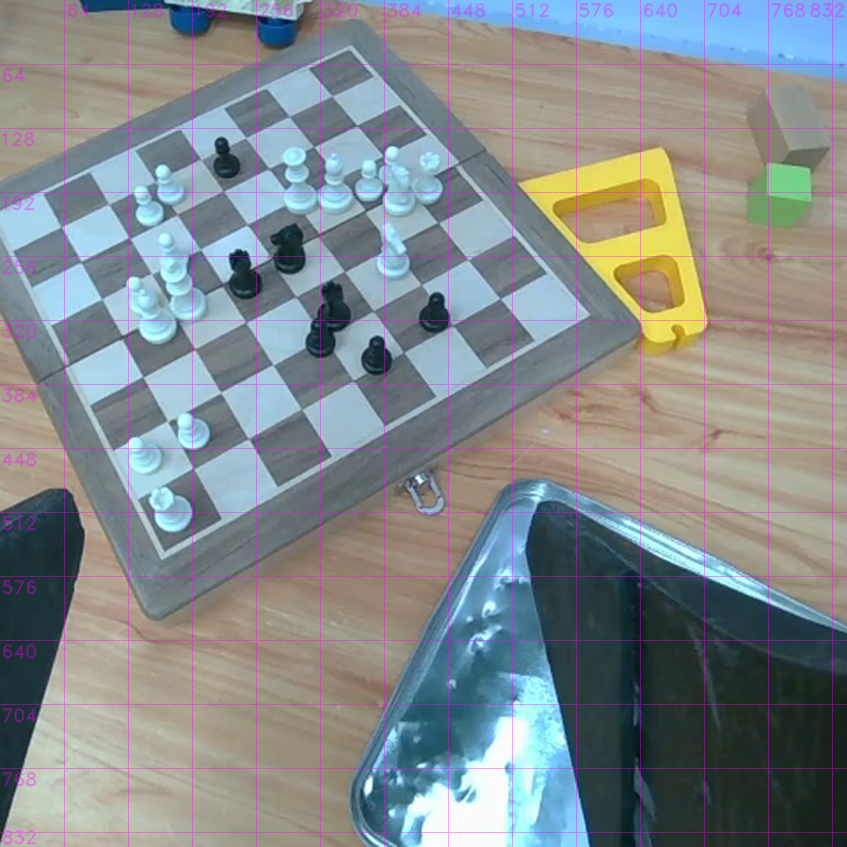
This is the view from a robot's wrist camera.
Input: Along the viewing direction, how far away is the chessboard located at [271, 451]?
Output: 0.376 meters
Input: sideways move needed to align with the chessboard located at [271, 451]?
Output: 0.025 meters to the left
